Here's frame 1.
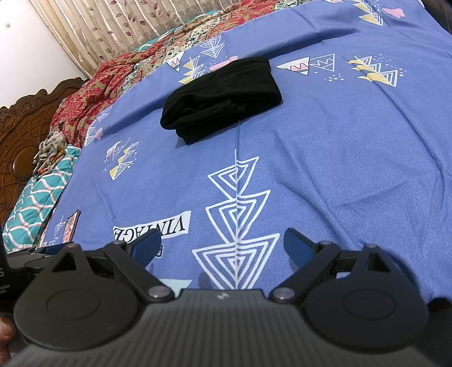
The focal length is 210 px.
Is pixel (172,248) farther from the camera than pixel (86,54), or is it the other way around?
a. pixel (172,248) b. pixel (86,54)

b

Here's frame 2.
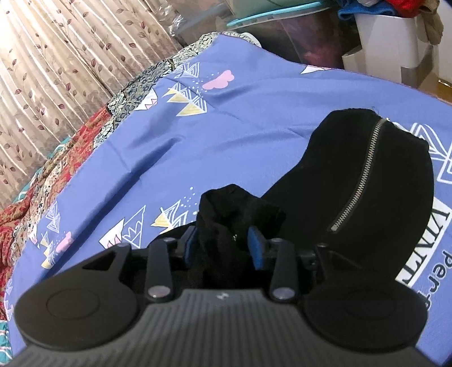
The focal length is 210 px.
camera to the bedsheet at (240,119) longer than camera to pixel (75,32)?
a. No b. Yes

a

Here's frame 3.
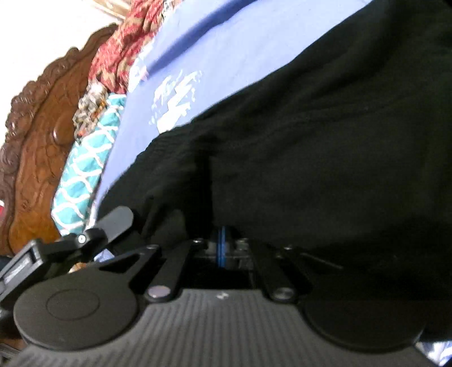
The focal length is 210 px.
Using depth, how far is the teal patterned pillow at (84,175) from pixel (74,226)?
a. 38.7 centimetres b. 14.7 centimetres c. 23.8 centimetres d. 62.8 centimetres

b

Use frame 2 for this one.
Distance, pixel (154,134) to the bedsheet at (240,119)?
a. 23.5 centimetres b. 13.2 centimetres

a

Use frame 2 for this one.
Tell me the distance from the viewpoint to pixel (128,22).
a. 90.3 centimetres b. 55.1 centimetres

a

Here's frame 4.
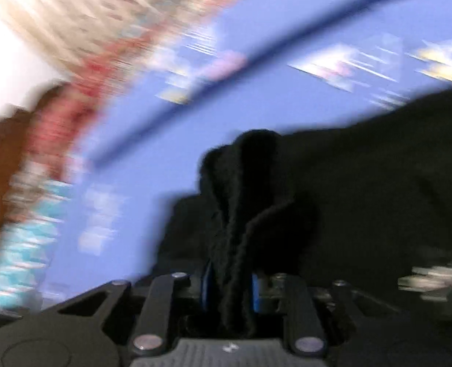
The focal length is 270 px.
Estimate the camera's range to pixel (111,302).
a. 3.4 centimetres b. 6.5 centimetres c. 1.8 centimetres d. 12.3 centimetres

b

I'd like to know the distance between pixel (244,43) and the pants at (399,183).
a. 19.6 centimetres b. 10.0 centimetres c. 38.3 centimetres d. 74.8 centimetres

c

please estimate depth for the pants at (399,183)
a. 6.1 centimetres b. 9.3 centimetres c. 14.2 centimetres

c

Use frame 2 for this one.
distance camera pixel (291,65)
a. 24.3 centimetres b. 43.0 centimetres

b

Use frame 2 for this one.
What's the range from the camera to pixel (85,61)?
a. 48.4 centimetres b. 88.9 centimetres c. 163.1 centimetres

b

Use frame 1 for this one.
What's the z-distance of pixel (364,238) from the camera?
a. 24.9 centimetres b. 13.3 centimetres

b

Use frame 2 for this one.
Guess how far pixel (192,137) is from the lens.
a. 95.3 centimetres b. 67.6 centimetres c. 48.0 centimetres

c

